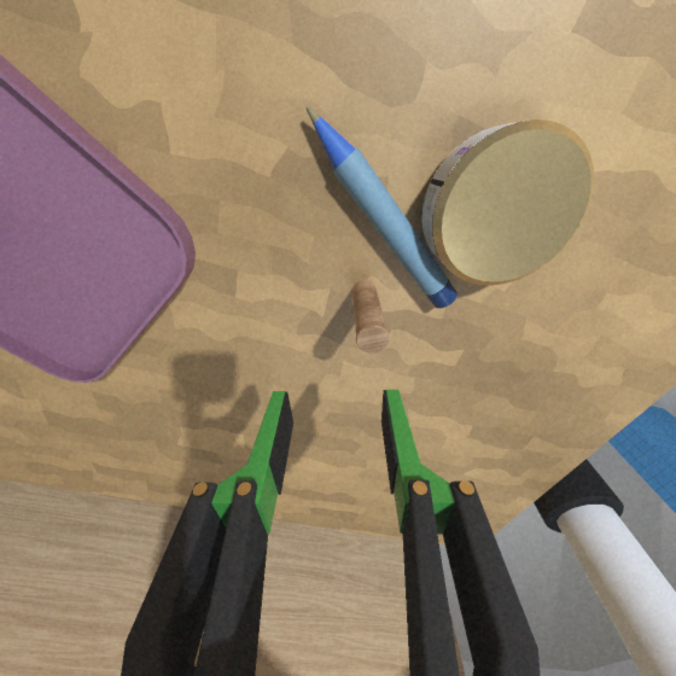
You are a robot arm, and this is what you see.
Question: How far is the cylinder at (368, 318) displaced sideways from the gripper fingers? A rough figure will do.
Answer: Right 2 cm.

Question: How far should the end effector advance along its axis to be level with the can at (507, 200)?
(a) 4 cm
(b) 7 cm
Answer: b

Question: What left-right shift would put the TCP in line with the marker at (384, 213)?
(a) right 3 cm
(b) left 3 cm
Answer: a

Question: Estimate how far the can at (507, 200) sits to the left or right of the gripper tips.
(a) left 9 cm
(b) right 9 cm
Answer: b

